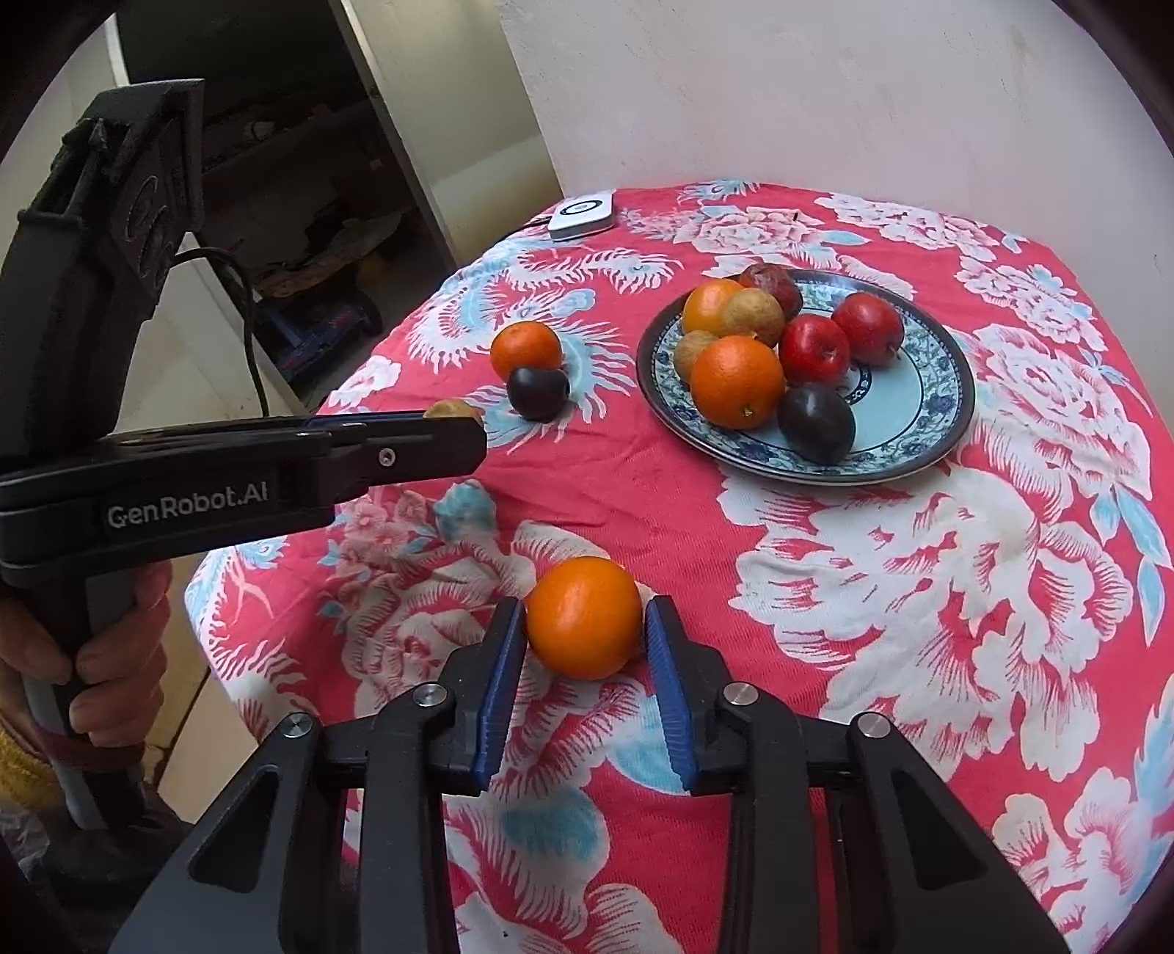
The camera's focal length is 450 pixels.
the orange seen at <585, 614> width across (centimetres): 3.0
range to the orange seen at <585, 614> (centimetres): 10.8
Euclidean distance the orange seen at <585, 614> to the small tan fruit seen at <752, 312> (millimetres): 120
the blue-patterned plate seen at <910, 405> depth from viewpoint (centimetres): 14.6
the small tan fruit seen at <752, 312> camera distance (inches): 5.8
